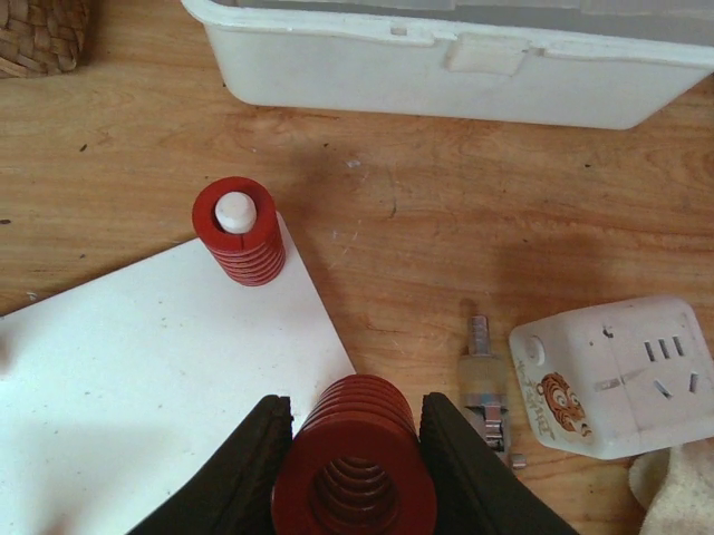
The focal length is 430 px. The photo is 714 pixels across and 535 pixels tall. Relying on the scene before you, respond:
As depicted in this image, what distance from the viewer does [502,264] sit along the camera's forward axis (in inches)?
9.20

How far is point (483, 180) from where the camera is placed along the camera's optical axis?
0.247 m

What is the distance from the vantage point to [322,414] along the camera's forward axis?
0.091 metres

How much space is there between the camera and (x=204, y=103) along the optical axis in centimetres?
24.2

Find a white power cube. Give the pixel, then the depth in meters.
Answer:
(614,373), 0.164 meters

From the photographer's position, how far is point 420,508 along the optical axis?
0.271ft

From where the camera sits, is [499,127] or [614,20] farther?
[499,127]

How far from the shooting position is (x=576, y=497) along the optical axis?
0.204 meters

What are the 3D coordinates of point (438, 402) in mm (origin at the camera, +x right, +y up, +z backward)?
(17, -27, -84)

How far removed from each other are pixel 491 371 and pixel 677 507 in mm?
92

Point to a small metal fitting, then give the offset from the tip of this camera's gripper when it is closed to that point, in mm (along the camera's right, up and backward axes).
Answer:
(482, 380), offset (57, -19, -99)

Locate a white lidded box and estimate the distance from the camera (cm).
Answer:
(469, 67), 20.2 cm

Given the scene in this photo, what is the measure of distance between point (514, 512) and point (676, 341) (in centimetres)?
16.0

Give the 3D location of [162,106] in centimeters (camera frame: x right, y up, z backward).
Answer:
(-10.6, 8.8, -23.9)

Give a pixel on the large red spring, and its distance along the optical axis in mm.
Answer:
[357,469], 98 mm

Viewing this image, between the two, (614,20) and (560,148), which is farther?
(560,148)

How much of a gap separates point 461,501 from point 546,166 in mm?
234

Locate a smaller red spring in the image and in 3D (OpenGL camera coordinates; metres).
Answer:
[237,233], at (-0.042, 0.011, -0.156)

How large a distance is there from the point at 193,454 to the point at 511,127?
242 millimetres

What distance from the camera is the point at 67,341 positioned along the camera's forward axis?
0.187 m

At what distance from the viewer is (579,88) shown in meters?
0.220

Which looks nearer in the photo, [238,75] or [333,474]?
[333,474]
